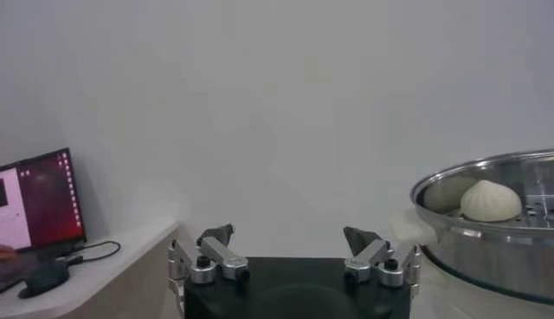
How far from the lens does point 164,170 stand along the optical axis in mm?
739

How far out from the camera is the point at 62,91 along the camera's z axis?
29.70 inches

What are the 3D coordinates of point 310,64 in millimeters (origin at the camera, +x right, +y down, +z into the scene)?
(72, -214, 636)

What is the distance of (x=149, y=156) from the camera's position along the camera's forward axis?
0.74 m

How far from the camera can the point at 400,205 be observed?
2.130 feet

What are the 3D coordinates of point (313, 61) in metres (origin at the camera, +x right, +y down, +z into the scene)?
(0.079, -0.219, 0.633)

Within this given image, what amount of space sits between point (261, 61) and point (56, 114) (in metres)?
0.59

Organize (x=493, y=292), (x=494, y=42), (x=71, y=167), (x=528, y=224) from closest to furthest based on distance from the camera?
(x=493, y=292) → (x=528, y=224) → (x=494, y=42) → (x=71, y=167)

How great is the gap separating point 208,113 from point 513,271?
623 mm

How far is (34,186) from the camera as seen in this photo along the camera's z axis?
30.21 inches

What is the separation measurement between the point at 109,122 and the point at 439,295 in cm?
80.4

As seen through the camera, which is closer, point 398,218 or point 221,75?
point 398,218

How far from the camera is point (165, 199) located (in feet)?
2.46

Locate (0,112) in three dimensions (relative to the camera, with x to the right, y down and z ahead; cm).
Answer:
(-78.1, -13.6, 79.3)

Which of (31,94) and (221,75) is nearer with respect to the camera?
(221,75)

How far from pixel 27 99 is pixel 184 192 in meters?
0.51

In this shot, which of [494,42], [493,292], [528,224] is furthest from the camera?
[494,42]

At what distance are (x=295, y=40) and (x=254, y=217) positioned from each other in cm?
42.8

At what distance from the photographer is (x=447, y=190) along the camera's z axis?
46.1 centimetres

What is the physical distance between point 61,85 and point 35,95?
0.289 feet

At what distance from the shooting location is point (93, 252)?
2.052ft

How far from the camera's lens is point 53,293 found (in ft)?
1.52

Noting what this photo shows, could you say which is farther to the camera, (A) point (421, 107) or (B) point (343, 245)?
(B) point (343, 245)
